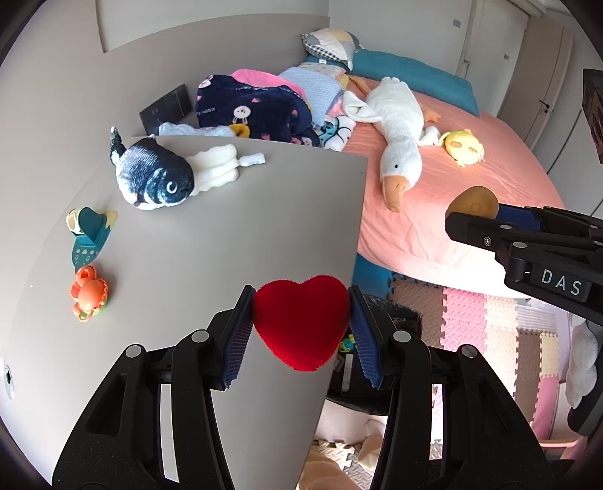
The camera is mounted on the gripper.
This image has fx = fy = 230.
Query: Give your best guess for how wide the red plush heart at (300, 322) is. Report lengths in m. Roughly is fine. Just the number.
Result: 0.04
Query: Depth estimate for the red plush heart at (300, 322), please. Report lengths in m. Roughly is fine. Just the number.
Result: 0.10
